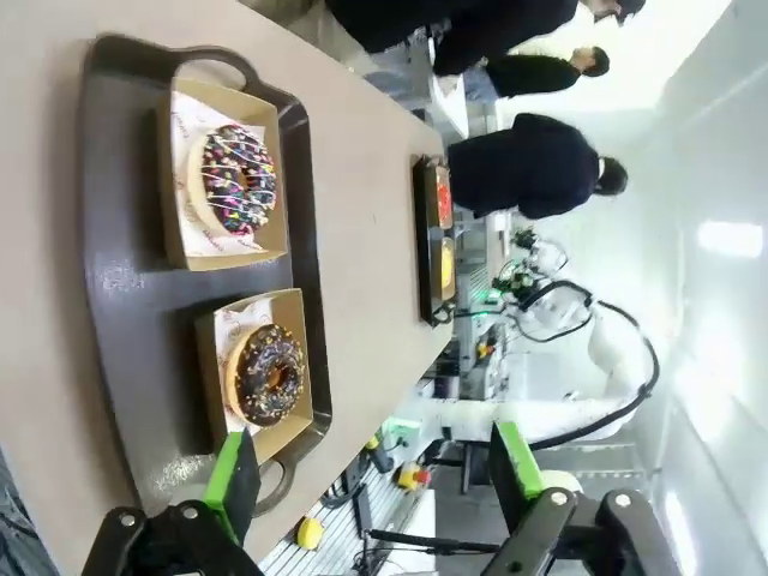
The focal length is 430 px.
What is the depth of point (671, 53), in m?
2.95
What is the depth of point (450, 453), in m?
3.69
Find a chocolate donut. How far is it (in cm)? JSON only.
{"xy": [265, 378], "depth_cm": 37.2}
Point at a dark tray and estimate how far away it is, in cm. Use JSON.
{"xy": [145, 303], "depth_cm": 28.8}
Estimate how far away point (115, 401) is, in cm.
25.7
